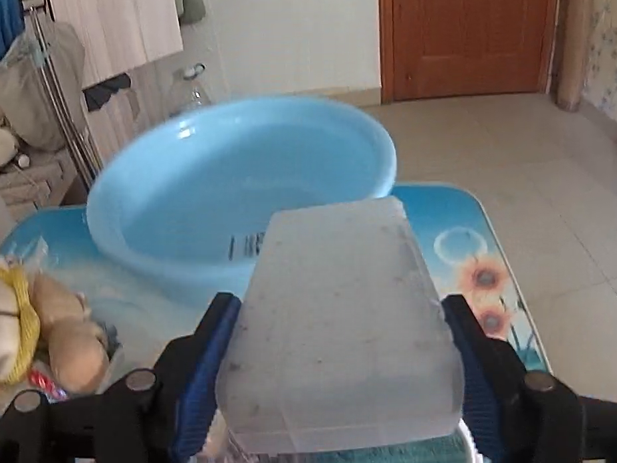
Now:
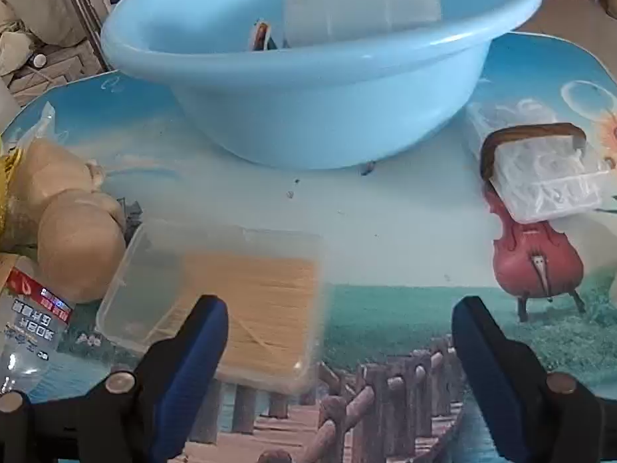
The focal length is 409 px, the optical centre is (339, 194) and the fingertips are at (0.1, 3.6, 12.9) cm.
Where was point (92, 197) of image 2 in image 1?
[84, 325]
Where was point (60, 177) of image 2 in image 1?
[61, 307]
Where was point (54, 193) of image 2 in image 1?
[57, 319]
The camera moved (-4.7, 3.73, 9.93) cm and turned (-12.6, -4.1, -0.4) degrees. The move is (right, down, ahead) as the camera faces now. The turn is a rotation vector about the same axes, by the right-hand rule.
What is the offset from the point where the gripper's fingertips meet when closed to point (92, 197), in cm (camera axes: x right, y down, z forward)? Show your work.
Match in image 1: (84, 325)
Lens distortion: too large to triangulate
Depth by eye ≈ 17.1 cm
Right of the camera ≈ -11.9 cm
Down from the camera ≈ 0.2 cm
From the fingertips = (right, down, depth) − fingertips = (-11.9, 0.2, 17.1) − (0.1, 3.6, 12.9) = (-12.0, -3.4, 4.2) cm
Between the fingers? no
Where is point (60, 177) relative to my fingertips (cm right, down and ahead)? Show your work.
Match in image 1: (61, 307)
Lens distortion: too large to triangulate
Depth by eye ≈ 18.1 cm
Right of the camera ≈ -14.9 cm
Down from the camera ≈ -0.9 cm
From the fingertips = (right, down, depth) − fingertips = (-14.9, -0.9, 18.1) − (0.1, 3.6, 12.9) = (-15.0, -4.5, 5.2) cm
Between the fingers? no
